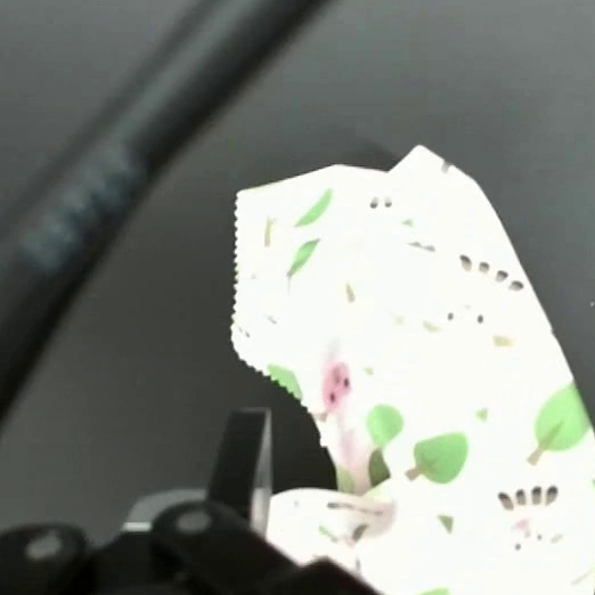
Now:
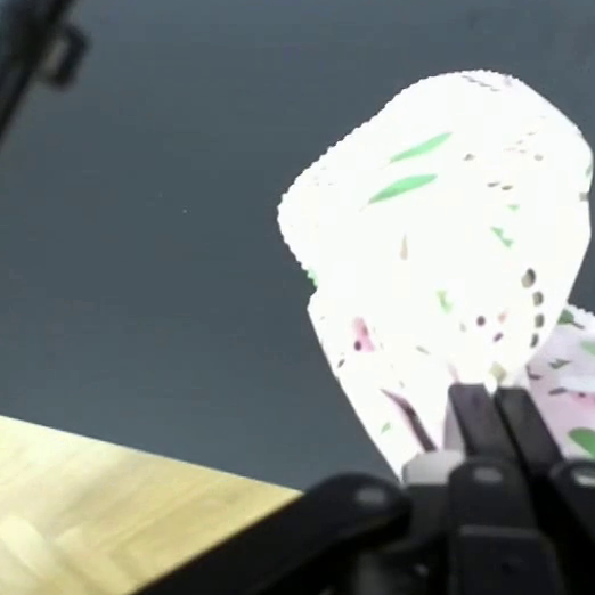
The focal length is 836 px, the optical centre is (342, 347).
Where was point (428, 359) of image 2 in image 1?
moved
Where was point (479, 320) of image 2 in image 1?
moved
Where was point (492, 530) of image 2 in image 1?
on the gripper
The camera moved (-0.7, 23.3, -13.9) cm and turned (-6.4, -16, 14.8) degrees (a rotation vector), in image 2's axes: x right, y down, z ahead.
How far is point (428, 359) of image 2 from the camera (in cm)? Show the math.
Same point in image 1: it moved, so can't triangulate
Depth ≈ 17.8 cm
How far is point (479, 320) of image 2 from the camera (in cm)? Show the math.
Same point in image 1: it moved, so can't triangulate
Depth ≈ 17.7 cm
